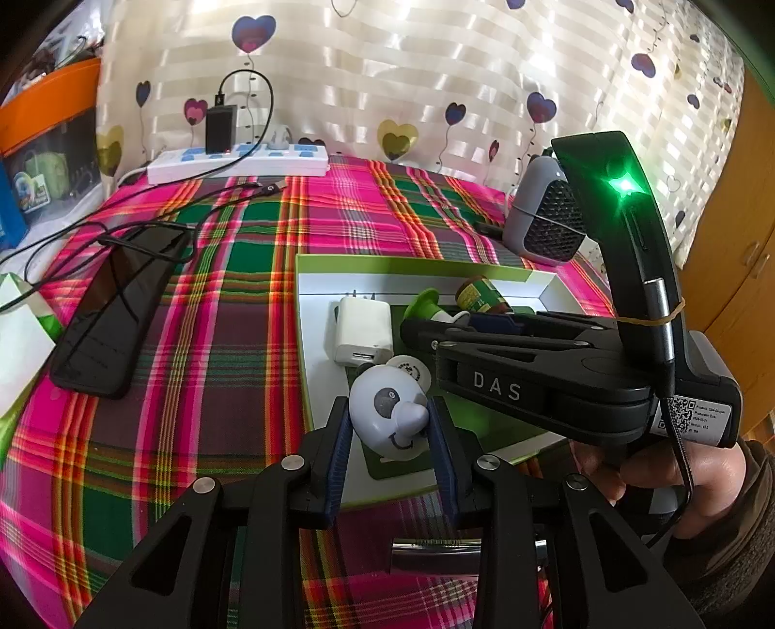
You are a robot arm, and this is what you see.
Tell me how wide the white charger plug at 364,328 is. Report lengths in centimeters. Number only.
3.2
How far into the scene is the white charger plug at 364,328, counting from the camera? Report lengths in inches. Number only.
6.6
